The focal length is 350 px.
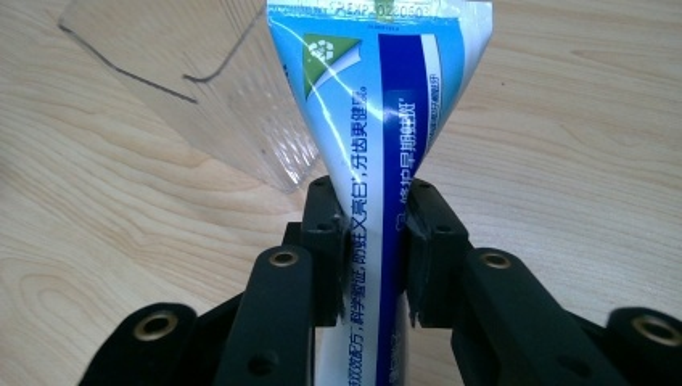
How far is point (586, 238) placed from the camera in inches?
7.00

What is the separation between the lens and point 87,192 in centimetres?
25.9

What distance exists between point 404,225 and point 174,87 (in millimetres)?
208

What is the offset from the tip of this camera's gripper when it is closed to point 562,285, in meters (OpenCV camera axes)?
(0.100, 0.039, 0.058)

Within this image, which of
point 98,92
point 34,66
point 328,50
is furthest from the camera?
point 34,66

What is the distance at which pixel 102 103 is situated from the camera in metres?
0.30

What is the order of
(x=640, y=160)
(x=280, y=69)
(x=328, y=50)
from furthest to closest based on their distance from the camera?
1. (x=640, y=160)
2. (x=280, y=69)
3. (x=328, y=50)

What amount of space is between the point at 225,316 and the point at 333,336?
0.04 meters

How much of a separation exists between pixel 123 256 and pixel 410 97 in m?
0.23

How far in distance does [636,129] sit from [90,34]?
0.30m

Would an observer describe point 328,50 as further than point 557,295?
No

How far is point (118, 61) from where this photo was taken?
0.634 ft

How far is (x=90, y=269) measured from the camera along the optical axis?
0.23 m

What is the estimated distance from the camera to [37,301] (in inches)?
8.88

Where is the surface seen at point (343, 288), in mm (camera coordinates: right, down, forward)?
(1, 24, 87)

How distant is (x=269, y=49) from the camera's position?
146 millimetres

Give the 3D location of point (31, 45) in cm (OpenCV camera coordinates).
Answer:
(-32.3, -15.3, 36.3)

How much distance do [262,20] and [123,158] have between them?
0.19m

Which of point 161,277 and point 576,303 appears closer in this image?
point 576,303

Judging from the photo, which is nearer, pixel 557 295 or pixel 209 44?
pixel 557 295

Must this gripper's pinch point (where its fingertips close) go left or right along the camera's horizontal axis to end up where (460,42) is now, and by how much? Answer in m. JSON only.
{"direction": "right", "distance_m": 0.018}

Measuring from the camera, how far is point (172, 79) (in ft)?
0.76

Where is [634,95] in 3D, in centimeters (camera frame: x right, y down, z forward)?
(17.6, -5.8, 20.8)

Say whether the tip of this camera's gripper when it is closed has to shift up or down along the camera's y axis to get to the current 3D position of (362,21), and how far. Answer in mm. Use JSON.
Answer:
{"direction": "up", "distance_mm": 45}

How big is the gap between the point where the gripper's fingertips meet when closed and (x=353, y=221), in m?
0.03

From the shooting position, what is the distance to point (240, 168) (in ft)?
0.75

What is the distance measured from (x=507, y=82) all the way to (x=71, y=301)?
12.40 inches
